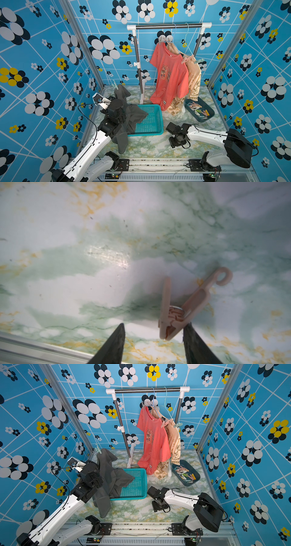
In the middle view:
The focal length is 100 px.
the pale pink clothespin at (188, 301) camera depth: 9.1 cm
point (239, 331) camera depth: 10.3 cm
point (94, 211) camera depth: 6.8 cm
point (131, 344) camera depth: 11.9 cm
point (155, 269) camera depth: 8.2 cm
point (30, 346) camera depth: 13.1 cm
